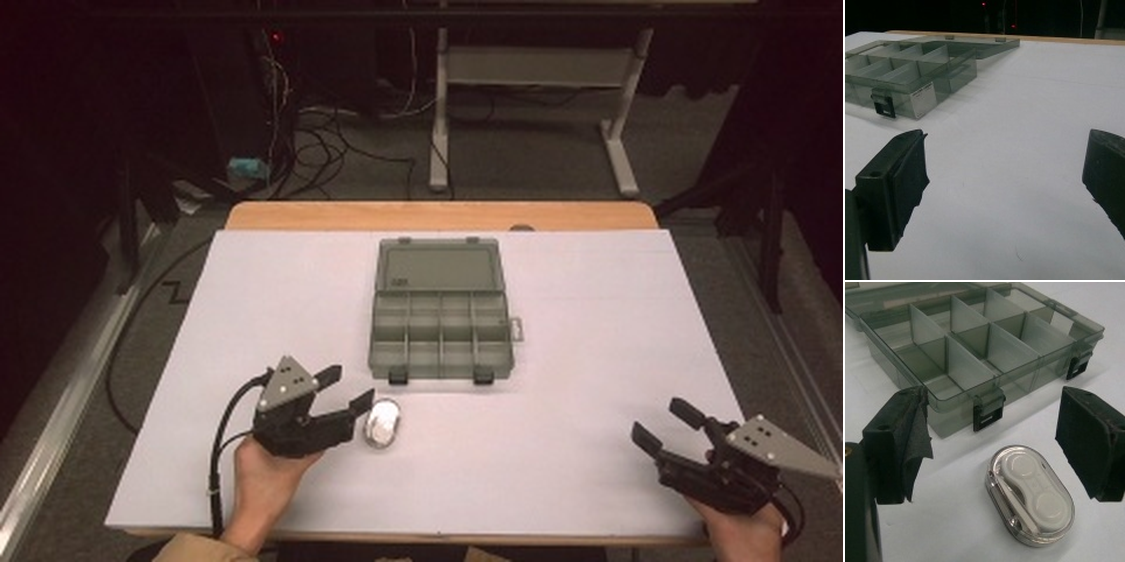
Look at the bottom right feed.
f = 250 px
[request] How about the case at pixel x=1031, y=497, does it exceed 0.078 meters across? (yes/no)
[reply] no
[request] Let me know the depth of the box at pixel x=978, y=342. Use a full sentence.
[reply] The depth of the box at pixel x=978, y=342 is 0.238 meters.
